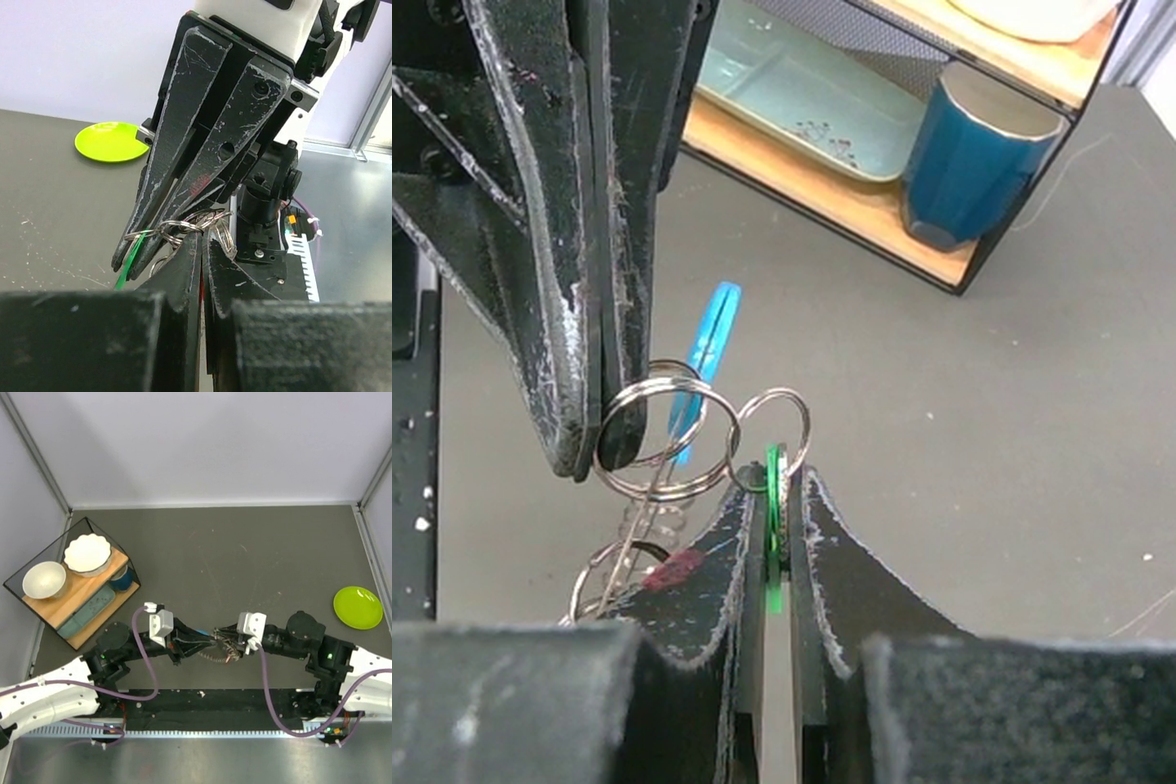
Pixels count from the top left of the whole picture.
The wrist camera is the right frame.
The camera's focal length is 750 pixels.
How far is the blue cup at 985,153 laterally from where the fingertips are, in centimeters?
I'd say 11.9cm to the right.
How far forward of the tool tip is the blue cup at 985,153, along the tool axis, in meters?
0.328m forward.
